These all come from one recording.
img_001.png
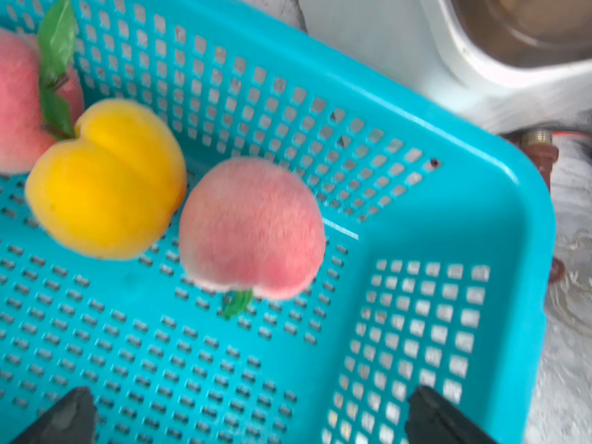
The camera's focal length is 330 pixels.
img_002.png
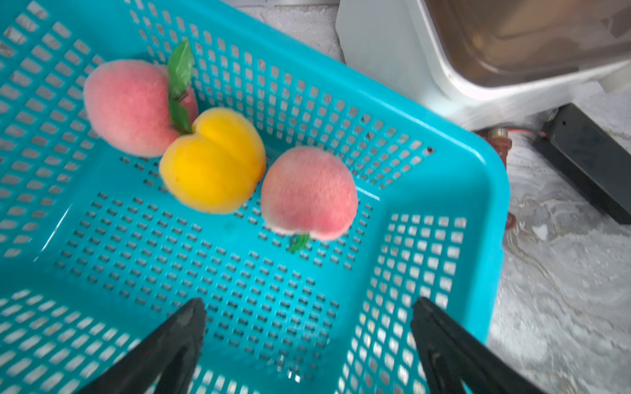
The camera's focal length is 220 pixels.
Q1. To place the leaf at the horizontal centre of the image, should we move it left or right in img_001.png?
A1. right

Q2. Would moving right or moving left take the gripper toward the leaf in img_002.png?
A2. left

